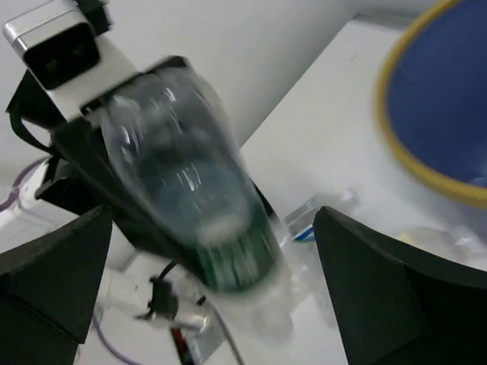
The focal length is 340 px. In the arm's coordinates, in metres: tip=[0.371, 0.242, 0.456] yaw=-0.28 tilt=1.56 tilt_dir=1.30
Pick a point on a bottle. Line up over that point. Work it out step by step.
Bottle: at (174, 157)
Going straight down, the gripper lands at: (467, 356)
Gap right in the picture ~ -0.016 m
Gap up in the picture ~ 0.034 m
Picture right, in the arm's axes = (cos(yaw), sin(yaw)) = (cos(-0.28), sin(-0.28)) = (0.961, -0.276)
Picture up, in the arm's axes = (-sin(yaw), cos(yaw)) = (0.276, 0.961)
Move = gap right * picture right + gap up * picture up = -0.016 * (0.961, -0.276) + 0.034 * (0.276, 0.961) = (-0.006, 0.037) m
New position = tip + move = (0.371, 0.242) + (-0.006, 0.037) = (0.365, 0.279) m
Distance to move = sqrt((-0.006)**2 + 0.037**2) = 0.037 m
Lined up to begin with (within 0.02 m)? 0.037 >= 0.02, so no
